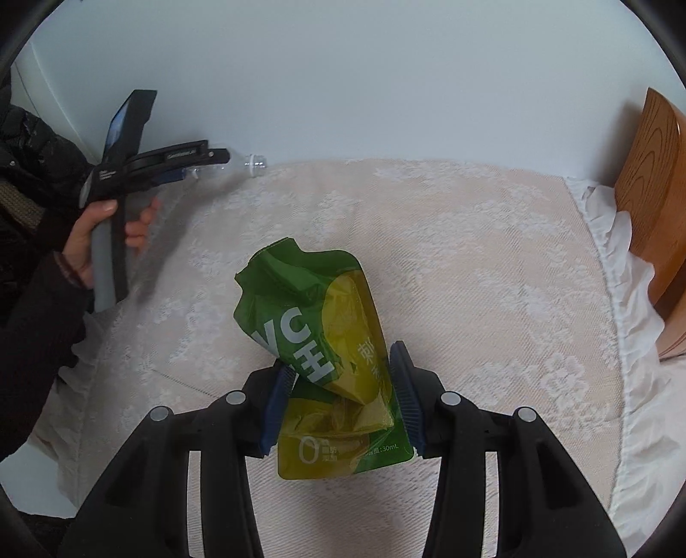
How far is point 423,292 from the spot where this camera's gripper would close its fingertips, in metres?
0.11

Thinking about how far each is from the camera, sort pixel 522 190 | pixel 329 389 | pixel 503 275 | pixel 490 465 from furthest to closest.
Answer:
1. pixel 522 190
2. pixel 503 275
3. pixel 490 465
4. pixel 329 389

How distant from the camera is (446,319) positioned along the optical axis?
0.632ft

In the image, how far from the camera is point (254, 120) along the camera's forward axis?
0.27 metres

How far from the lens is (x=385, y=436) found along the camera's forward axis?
10.0 cm

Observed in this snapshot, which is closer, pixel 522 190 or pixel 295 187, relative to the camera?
pixel 522 190

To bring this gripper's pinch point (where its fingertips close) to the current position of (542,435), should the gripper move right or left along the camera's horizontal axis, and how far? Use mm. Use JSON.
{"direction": "right", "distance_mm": 56}

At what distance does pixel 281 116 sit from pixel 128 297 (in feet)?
1.06

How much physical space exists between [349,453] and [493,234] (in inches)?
8.75

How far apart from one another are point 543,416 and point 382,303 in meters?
0.16

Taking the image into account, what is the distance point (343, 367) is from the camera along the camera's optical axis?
9.7 cm

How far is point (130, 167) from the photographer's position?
0.543ft

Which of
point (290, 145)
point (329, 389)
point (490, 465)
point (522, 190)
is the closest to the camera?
point (329, 389)

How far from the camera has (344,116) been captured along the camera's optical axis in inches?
10.18

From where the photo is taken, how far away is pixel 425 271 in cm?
21.7

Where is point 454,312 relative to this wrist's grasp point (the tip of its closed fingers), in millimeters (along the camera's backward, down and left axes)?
(-65, -13, -87)

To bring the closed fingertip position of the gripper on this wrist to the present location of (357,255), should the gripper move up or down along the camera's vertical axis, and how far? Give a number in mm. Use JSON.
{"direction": "up", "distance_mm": 62}

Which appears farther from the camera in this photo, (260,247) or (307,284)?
(260,247)

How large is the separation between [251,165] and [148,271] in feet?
0.69

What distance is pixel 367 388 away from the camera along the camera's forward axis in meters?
0.10

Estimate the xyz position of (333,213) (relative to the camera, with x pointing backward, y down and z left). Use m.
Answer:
(-0.272, -0.072, 0.009)

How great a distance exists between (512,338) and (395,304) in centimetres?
10.1

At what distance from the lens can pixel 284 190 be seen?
1.028ft

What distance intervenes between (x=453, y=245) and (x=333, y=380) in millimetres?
180

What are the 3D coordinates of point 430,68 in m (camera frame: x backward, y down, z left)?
(-0.186, -0.212, -0.087)

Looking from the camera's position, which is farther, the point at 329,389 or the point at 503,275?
the point at 503,275

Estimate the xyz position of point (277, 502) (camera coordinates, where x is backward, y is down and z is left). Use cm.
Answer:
(-14.2, 16.4, 4.8)
